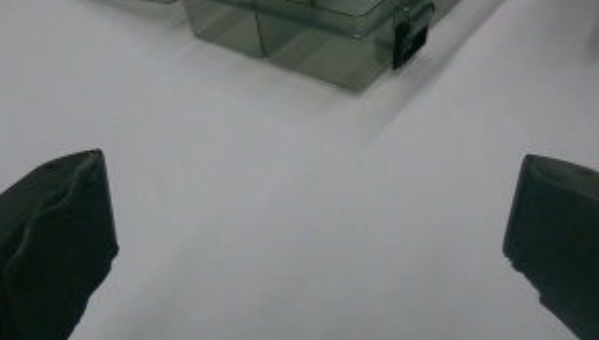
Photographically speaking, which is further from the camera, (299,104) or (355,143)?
(299,104)

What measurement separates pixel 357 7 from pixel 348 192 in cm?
11.7

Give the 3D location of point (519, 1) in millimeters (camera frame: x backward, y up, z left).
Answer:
(-282, 102, -133)

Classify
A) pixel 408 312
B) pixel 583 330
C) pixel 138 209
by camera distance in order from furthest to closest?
pixel 138 209 > pixel 408 312 > pixel 583 330

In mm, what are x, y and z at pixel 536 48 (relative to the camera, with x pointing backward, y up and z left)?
(-246, 64, -125)

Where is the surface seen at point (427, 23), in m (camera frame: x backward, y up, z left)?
(-0.232, 0.073, -0.064)

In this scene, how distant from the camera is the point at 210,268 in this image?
0.165 metres

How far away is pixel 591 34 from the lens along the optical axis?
25.0 centimetres

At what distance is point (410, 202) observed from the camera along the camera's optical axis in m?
0.179

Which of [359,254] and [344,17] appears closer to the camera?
[359,254]

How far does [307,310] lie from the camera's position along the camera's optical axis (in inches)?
5.92

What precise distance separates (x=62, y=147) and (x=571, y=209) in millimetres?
222

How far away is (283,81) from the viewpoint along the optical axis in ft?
0.807

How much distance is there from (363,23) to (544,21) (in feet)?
0.418

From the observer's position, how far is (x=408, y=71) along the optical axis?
24.2 cm

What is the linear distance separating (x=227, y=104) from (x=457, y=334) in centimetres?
15.6

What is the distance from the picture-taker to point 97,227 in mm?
81

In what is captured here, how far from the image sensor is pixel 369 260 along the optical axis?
162 millimetres

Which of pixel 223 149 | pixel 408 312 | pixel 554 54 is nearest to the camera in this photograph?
pixel 408 312

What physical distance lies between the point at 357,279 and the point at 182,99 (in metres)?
0.142

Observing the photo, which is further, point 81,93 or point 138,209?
point 81,93

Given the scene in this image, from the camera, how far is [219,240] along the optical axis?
17.4 cm

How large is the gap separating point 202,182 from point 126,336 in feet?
0.241
